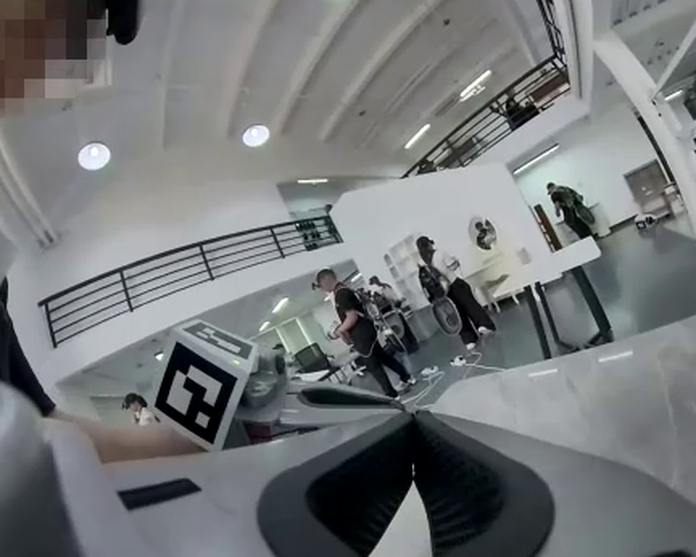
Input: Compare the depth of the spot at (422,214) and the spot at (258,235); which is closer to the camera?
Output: the spot at (422,214)
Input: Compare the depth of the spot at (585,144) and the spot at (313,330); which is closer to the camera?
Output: the spot at (585,144)
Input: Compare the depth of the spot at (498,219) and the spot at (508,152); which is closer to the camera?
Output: the spot at (498,219)
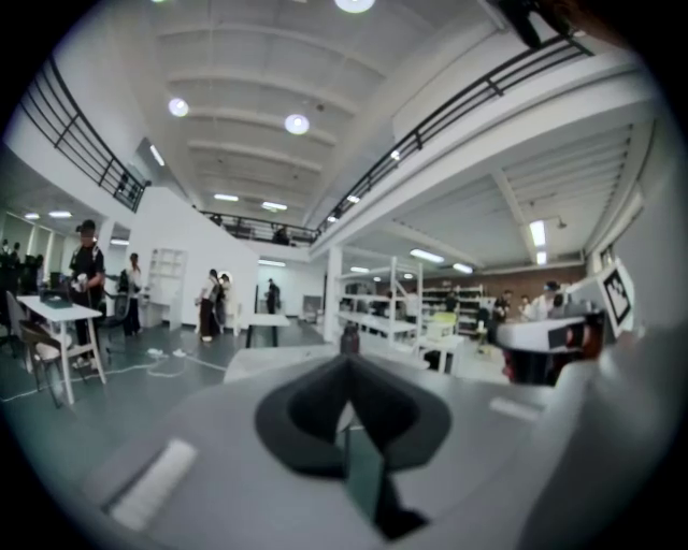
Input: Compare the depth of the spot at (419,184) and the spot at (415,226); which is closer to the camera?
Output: the spot at (419,184)
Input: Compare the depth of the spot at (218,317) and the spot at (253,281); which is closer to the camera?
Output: the spot at (218,317)
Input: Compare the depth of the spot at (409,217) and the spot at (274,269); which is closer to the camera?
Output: the spot at (409,217)
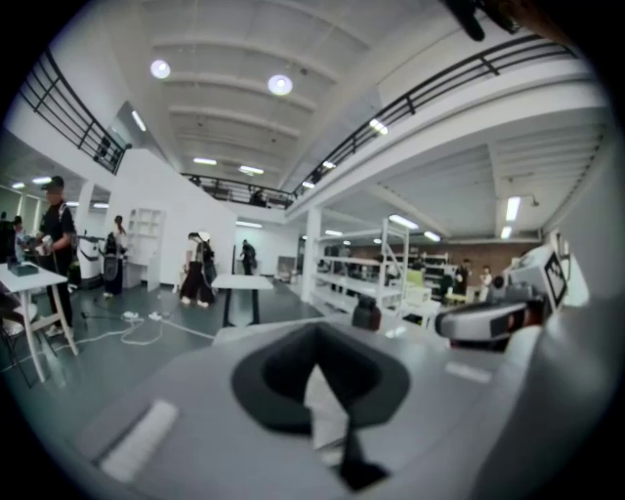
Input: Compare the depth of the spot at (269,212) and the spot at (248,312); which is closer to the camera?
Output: the spot at (248,312)
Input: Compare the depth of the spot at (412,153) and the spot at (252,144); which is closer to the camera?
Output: the spot at (412,153)
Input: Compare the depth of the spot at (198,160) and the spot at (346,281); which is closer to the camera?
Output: the spot at (346,281)
